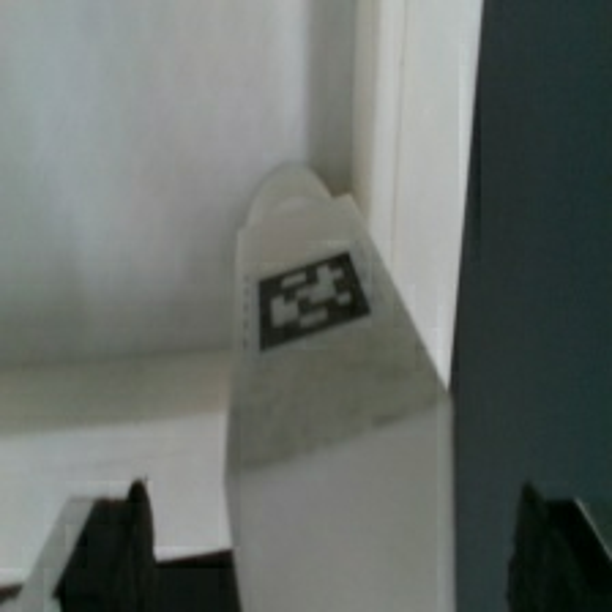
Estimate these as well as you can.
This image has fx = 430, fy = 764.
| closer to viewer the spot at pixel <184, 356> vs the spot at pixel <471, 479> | The spot at pixel <184, 356> |
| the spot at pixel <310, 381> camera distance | 7 cm |
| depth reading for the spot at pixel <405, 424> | 6 cm |
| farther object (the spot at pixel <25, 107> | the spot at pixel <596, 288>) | The spot at pixel <596, 288> |
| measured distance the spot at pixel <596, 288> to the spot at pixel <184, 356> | 16 cm |
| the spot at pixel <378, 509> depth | 6 cm |
